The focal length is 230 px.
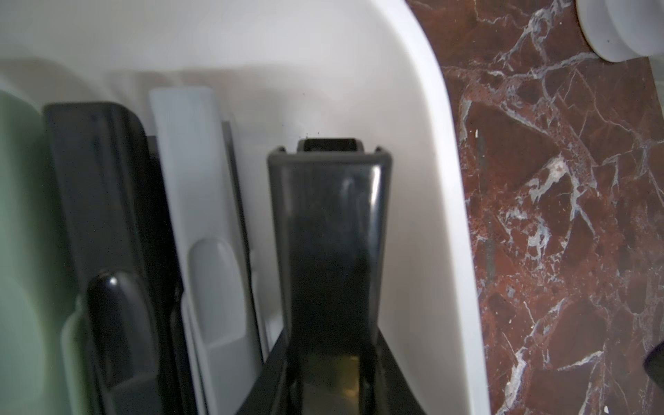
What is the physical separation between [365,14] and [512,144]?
0.559 feet

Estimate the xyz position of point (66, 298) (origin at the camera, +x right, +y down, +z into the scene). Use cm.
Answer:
(-7.9, 2.6, 6.9)

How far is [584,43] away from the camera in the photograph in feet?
0.67

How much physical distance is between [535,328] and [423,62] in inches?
8.41

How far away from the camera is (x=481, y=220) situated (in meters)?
0.17

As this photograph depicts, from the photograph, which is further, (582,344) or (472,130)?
(582,344)

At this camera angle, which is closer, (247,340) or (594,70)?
(247,340)

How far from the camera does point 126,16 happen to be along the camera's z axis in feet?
0.22

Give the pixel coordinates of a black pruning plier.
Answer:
[329,234]

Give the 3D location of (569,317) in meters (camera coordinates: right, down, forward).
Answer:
(0.195, 0.086, 0.189)

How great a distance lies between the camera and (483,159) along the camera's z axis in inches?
6.55

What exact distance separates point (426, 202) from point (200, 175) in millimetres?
73

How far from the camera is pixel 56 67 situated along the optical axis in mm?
81

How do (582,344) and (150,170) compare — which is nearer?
(150,170)

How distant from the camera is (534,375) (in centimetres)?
17.5

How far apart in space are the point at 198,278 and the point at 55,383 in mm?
45

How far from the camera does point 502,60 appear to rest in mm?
175

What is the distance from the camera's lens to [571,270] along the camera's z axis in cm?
19.1
